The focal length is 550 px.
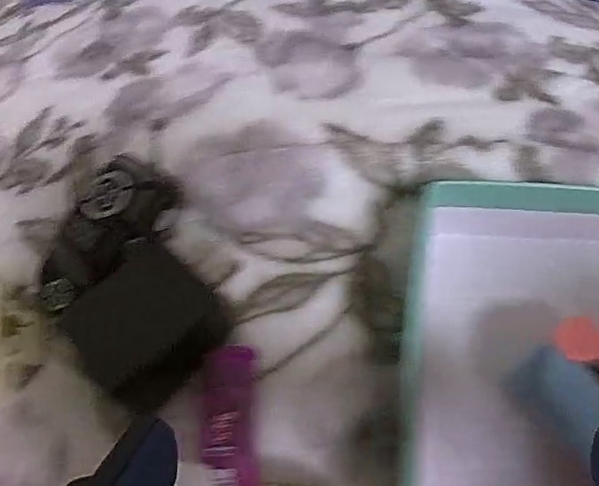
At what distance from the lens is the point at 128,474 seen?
0.296 feet

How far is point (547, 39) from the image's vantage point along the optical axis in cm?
26.2

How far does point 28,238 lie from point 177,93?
0.10m

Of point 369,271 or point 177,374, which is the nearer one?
point 177,374

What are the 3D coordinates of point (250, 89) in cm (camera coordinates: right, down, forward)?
(-2.6, -7.6, 26.2)

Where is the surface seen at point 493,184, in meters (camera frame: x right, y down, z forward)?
(0.067, -0.021, 0.178)

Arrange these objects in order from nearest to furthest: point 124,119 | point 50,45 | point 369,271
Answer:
point 369,271, point 124,119, point 50,45

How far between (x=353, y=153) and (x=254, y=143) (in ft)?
0.16

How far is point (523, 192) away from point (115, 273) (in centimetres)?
14.7

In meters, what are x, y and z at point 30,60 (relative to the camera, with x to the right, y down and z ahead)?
(-0.181, -0.120, 0.315)

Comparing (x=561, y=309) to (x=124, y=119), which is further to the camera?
(x=124, y=119)

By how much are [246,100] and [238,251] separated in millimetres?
85

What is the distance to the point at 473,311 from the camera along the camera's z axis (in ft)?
0.61

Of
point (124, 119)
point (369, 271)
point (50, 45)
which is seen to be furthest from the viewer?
point (50, 45)

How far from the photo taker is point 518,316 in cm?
18.2

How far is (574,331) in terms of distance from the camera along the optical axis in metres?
0.16

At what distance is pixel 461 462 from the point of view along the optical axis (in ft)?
0.52

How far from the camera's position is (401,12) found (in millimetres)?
285

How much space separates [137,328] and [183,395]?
0.03 metres

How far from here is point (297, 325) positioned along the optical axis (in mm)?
196

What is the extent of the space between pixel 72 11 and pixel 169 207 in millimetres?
223

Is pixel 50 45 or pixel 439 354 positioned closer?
pixel 439 354

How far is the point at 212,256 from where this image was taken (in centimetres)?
21.6
